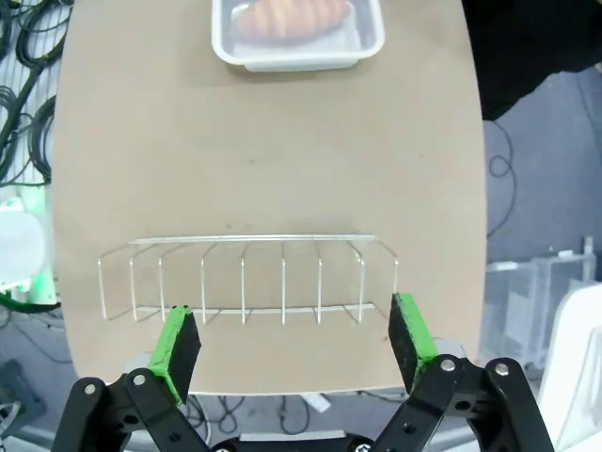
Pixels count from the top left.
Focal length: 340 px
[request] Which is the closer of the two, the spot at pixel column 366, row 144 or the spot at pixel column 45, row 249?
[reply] the spot at pixel column 366, row 144
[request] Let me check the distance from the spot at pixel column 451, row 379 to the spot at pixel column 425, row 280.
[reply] 35 cm
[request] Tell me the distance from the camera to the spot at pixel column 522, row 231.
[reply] 126 cm
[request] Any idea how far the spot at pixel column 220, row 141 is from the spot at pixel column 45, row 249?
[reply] 46 cm
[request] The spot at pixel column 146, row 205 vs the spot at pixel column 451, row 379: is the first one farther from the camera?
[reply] yes
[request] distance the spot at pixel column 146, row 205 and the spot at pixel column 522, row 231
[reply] 142 cm
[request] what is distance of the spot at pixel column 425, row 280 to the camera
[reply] 41 cm
